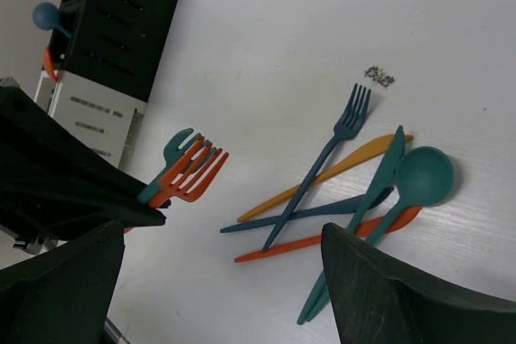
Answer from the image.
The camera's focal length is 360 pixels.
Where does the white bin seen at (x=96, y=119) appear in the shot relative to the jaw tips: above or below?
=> above
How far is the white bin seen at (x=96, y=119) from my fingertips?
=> 42.4 cm
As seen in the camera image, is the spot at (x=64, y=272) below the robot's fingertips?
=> yes
